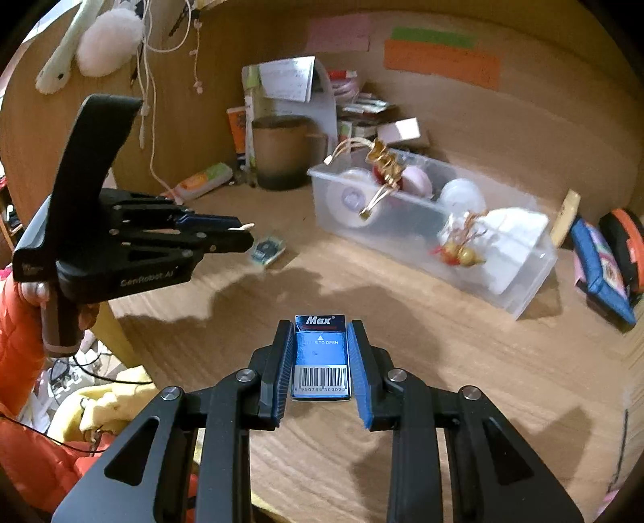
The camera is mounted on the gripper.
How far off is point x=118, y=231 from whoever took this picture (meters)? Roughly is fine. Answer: It's about 0.11 m away.
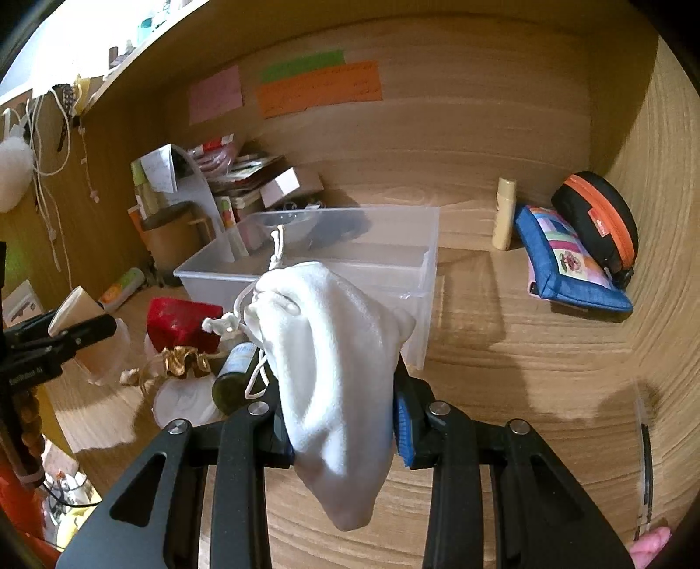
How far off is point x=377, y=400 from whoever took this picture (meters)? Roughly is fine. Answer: It's about 0.08 m away.
